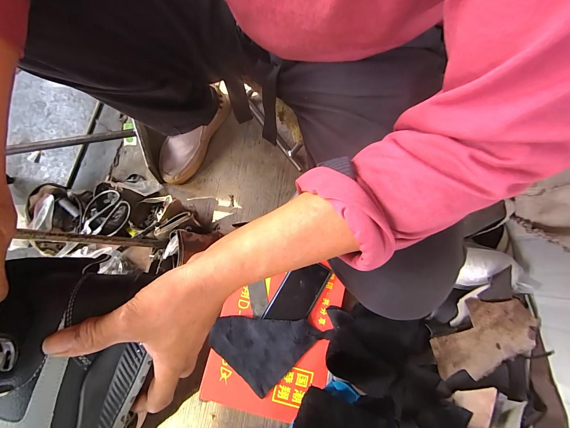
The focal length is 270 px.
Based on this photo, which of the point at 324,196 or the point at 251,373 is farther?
the point at 251,373

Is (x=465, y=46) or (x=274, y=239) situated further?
(x=274, y=239)

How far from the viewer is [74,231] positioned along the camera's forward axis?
57.2 cm

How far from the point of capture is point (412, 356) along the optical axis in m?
0.439

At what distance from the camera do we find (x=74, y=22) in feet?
0.934

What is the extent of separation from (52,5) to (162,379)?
373 millimetres

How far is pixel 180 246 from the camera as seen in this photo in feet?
1.791

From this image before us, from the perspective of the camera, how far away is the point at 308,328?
0.487 metres

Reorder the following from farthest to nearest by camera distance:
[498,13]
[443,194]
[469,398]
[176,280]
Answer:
[469,398] → [176,280] → [443,194] → [498,13]

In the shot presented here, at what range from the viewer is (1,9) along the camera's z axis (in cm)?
21.9

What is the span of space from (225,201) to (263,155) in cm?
15.2

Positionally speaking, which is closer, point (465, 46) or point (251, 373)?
point (465, 46)

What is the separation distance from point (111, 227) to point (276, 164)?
1.293ft

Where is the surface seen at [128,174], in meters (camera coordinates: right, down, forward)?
(-0.397, -0.101, 0.688)

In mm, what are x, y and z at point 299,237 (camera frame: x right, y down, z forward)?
(11, 18, 205)

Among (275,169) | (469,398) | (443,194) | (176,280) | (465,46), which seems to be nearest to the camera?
(465,46)

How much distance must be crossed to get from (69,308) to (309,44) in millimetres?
310

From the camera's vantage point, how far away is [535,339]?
0.439 meters

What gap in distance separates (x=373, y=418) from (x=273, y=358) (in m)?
0.175

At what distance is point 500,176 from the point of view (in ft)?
0.552

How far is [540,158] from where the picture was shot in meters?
0.162

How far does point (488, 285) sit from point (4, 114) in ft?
2.163

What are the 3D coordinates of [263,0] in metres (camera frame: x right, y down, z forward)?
(-0.017, -0.170, 0.216)
